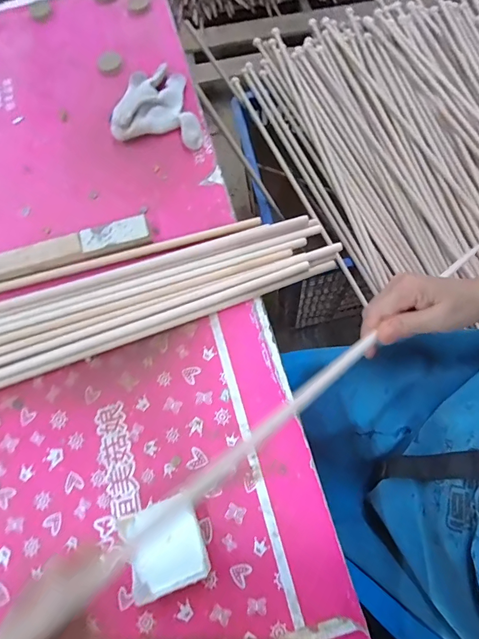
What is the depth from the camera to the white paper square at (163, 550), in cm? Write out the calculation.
Opposite edges: (149, 505), (174, 591)
Real size parallel to the image plane ≈ 8.7 cm
Apparent size = √((174 - 149)² + (591 - 505)²) = 90 px
Focal length ≈ 370 px
Depth = focal length × real size / apparent size = 370 × 8.7 / 90 = 35.8 cm
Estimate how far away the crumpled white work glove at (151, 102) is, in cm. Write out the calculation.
Opposite edges: (110, 125), (201, 125)
Real size parallel to the image plane ≈ 12.4 cm
Apparent size = 201 - 110 = 91 px
Depth = focal length × real size / apparent size = 370 × 12.4 / 91 = 50.4 cm
